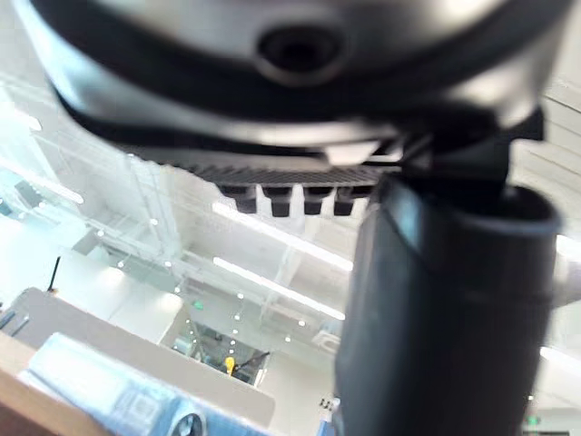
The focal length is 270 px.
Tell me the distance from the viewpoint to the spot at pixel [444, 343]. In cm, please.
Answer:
around 6.4 centimetres
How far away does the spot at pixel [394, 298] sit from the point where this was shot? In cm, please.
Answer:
around 6.9 centimetres
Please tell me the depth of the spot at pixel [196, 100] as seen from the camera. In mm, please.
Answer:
around 45 millimetres
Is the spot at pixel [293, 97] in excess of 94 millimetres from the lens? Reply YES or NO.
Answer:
NO
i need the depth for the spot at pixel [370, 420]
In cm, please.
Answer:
around 7.9 centimetres
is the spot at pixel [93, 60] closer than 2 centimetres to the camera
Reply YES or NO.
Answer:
NO
